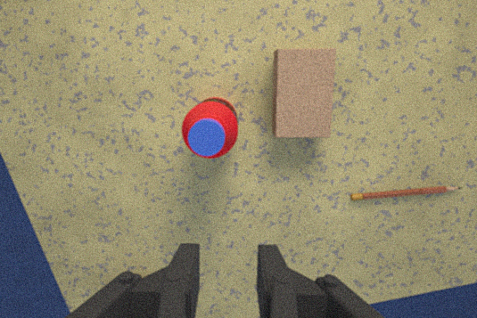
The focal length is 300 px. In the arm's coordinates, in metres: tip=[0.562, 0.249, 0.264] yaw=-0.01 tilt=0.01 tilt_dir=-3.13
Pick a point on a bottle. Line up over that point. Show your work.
Bottle: pixel (209, 129)
Going straight down, the gripper lands at: (233, 140)
Error right in the picture ≈ -0.019 m
Error up in the picture ≈ 0.033 m
Picture right, in the arm's axes = (cos(yaw), sin(yaw)) = (cos(-0.01), sin(-0.01)) = (1.000, -0.010)
Picture up, in the arm's axes = (-sin(yaw), cos(yaw)) = (0.010, 1.000)
Move = error right × picture right + error up × picture up = -0.019 × (1.000, -0.010) + 0.033 × (0.010, 1.000) = (-0.019, 0.033) m
Goal = tip + move = (0.562, 0.249) + (-0.019, 0.033) = (0.543, 0.282) m
Length of the move = √((-0.019)² + 0.033²) = 0.038 m
Lined up to begin with (within 0.02 m)? 0.038 ≥ 0.02, so no
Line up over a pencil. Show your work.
Pencil: pixel (402, 192)
Going straight down, the gripper lands at: (233, 140)
Error right in the picture ≈ 0.207 m
Error up in the picture ≈ -0.060 m
Picture right, in the arm's axes = (cos(yaw), sin(yaw)) = (cos(-0.01), sin(-0.01)) = (1.000, -0.010)
Picture up, in the arm's axes = (-sin(yaw), cos(yaw)) = (0.010, 1.000)
Move = error right × picture right + error up × picture up = 0.207 × (1.000, -0.010) + (-0.060) × (0.010, 1.000) = (0.206, -0.062) m
Goal = tip + move = (0.562, 0.249) + (0.206, -0.062) = (0.768, 0.187) m
Length of the move = √(0.206² + (-0.062)²) = 0.215 m
Lined up to begin with (within 0.02 m)? 0.215 ≥ 0.02, so no
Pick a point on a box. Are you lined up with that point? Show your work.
Box: pixel (302, 93)
Going straight down, the gripper lands at: (233, 140)
Error right in the picture ≈ 0.072 m
Error up in the picture ≈ 0.060 m
Picture right, in the arm's axes = (cos(yaw), sin(yaw)) = (cos(-0.01), sin(-0.01)) = (1.000, -0.010)
Picture up, in the arm's axes = (-sin(yaw), cos(yaw)) = (0.010, 1.000)
Move = error right × picture right + error up × picture up = 0.072 × (1.000, -0.010) + 0.060 × (0.010, 1.000) = (0.073, 0.059) m
Goal = tip + move = (0.562, 0.249) + (0.073, 0.059) = (0.635, 0.308) m
Length of the move = √(0.073² + 0.059²) = 0.094 m
Lined up (within 0.02 m)? 0.094 ≥ 0.02, so no
